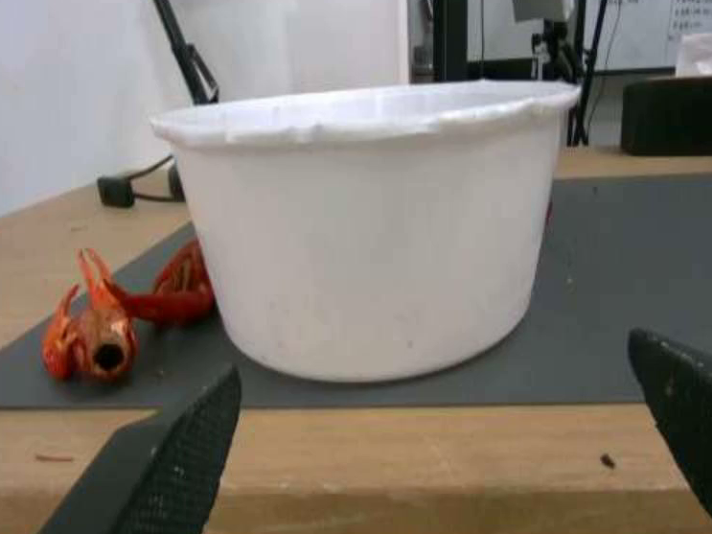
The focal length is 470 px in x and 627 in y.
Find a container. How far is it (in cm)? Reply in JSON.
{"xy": [369, 220], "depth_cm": 17.7}
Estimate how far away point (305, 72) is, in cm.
70.8
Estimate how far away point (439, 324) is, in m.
0.206
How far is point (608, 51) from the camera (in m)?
2.307
